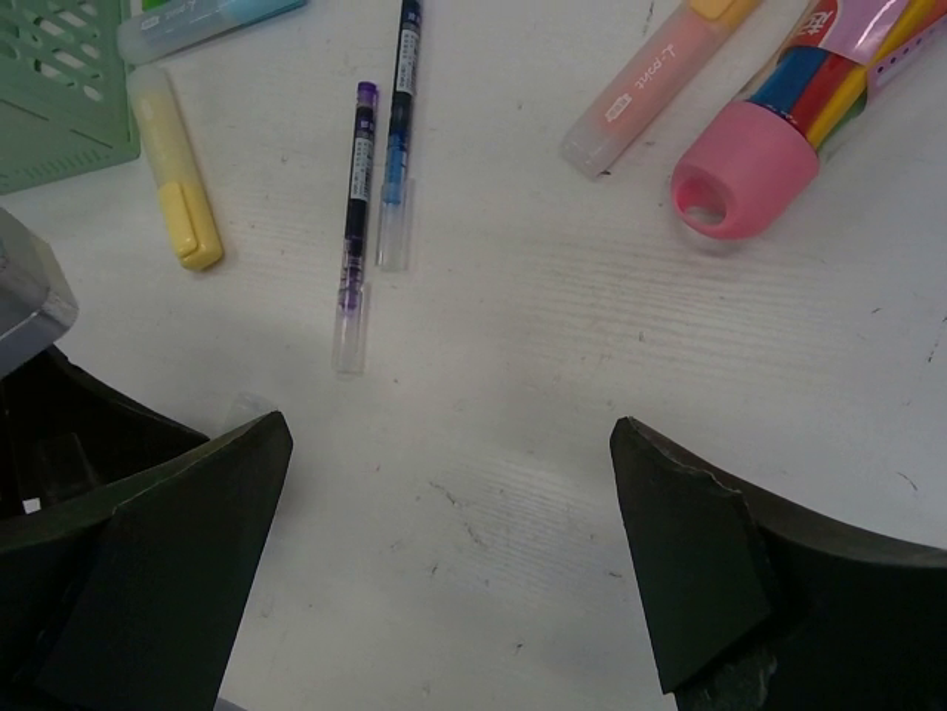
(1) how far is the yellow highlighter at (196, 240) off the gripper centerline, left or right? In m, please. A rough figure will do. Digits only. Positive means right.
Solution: -0.14
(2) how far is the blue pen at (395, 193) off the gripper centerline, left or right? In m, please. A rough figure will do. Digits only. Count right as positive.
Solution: -0.03
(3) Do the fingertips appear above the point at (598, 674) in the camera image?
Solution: yes
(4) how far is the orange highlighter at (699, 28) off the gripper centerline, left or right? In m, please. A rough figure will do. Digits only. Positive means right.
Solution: +0.10
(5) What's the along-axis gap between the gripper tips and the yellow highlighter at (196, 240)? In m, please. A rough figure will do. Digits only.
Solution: 0.15
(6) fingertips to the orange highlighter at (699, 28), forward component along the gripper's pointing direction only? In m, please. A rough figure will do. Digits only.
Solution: 0.17
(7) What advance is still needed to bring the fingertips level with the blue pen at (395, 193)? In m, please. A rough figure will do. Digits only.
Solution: 0.16
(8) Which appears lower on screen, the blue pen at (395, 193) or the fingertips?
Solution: the fingertips
